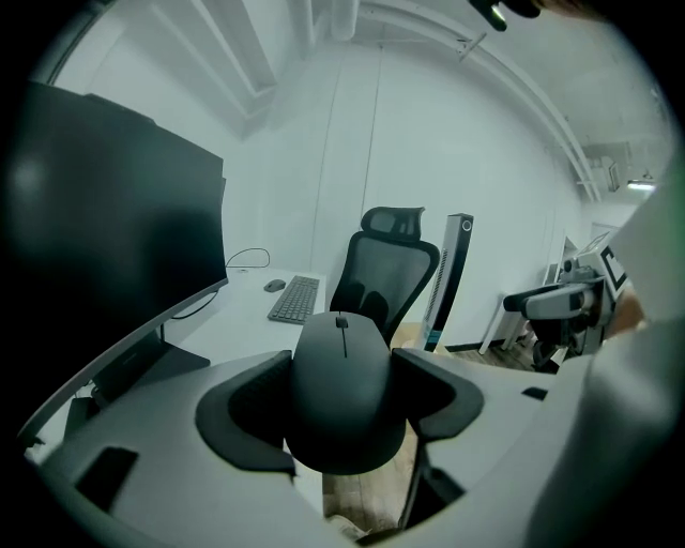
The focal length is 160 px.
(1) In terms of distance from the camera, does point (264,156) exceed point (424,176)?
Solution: No.
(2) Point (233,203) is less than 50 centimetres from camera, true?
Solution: No.
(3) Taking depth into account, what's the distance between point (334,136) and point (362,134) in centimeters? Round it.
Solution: Approximately 19 centimetres.
